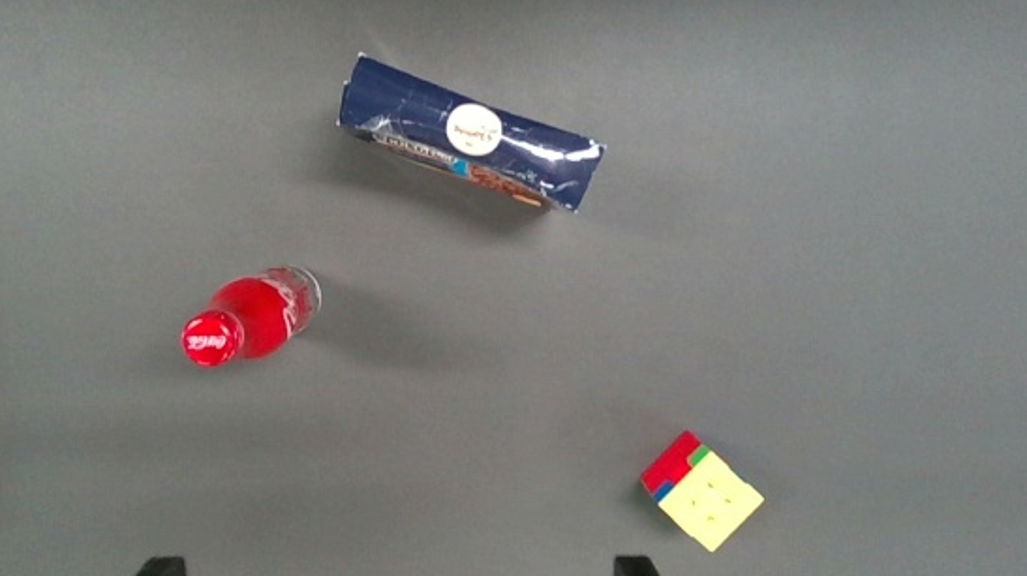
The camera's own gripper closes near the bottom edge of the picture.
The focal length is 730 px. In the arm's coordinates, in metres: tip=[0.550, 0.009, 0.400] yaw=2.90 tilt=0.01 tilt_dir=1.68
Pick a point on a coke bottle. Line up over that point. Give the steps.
Coke bottle: pixel (245, 321)
Going straight down, the gripper lands at: (427, 317)
Error right in the picture: about -0.101 m
Error up in the picture: about 0.020 m
Picture right, in the arm's axes = (cos(yaw), sin(yaw)) = (cos(2.90), sin(2.90)) = (-0.971, 0.239)
Picture up, in the arm's axes = (-sin(yaw), cos(yaw)) = (-0.239, -0.971)
Move = error right * picture right + error up * picture up = -0.101 * (-0.971, 0.239) + 0.020 * (-0.239, -0.971) = (0.093, -0.044) m
Target = tip + move = (0.550, 0.009) + (0.093, -0.044) = (0.643, -0.035) m
Length of the move = sqrt(0.093^2 + (-0.044)^2) = 0.103 m
Lined up to begin with (within 0.02 m)? 0.103 >= 0.02, so no
